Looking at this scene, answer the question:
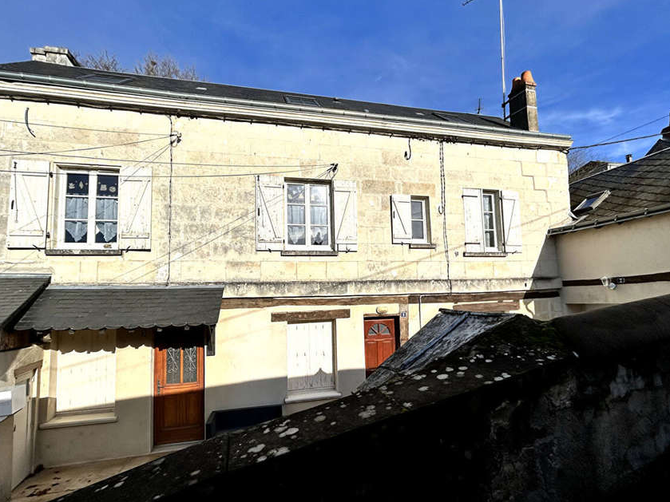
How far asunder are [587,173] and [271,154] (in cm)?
1897

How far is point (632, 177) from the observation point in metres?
9.21

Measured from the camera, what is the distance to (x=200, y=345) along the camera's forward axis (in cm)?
657

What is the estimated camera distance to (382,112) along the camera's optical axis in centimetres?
1002

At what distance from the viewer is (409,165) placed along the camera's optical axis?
816cm

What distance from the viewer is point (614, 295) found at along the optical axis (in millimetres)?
7527

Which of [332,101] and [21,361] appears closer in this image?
[21,361]

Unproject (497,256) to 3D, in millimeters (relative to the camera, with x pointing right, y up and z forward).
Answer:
(3703, -134, 8283)

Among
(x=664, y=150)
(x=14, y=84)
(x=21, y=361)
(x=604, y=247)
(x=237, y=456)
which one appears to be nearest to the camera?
(x=237, y=456)

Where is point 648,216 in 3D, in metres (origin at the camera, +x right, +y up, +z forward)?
(5.98, 0.65, 6.86)

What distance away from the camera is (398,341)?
760 centimetres

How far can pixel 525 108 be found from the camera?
987 centimetres

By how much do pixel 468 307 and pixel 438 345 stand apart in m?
6.09

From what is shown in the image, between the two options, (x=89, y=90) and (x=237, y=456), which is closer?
(x=237, y=456)

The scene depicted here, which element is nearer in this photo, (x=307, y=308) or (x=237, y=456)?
(x=237, y=456)

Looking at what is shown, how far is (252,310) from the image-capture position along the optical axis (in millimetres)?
6920

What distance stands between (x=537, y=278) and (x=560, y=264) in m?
0.74

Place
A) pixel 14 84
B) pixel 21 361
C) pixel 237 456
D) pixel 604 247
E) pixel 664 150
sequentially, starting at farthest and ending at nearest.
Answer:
pixel 664 150
pixel 604 247
pixel 14 84
pixel 21 361
pixel 237 456

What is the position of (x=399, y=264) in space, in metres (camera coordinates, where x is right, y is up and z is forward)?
(1.38, -0.30, 7.75)

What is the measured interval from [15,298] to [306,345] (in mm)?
4572

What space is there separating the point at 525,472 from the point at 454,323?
131 centimetres

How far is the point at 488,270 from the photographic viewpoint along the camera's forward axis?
8201 mm

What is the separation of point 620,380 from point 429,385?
78 centimetres
